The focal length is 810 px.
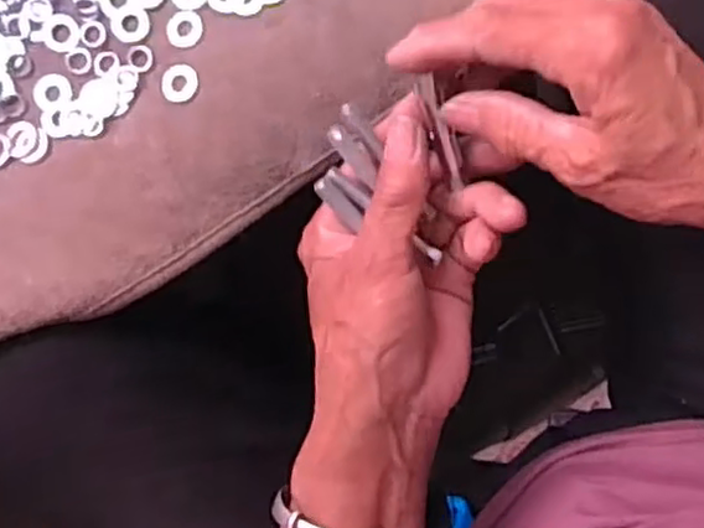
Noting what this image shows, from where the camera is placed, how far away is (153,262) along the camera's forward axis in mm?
384

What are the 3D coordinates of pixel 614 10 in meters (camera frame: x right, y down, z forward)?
(0.086, -0.083, 0.256)

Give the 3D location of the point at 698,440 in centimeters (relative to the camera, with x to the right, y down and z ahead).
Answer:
(16.0, 8.1, 35.7)

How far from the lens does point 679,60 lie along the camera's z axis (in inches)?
10.09

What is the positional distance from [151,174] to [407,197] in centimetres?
12.9

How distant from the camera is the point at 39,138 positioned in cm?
38.7

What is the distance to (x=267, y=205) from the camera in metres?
0.386

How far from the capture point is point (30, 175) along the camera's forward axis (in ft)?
1.269

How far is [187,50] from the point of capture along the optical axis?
1.227 ft

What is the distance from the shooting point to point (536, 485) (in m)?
0.376

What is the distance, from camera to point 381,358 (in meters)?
0.299

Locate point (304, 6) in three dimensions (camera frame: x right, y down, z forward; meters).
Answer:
(-0.019, -0.114, 0.365)

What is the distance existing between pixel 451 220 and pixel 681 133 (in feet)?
0.354

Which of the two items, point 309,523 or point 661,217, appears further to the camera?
point 309,523

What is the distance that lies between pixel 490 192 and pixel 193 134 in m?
0.141

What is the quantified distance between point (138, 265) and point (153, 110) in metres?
0.070

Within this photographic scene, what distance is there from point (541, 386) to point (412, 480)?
1.628ft

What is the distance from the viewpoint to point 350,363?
0.992ft
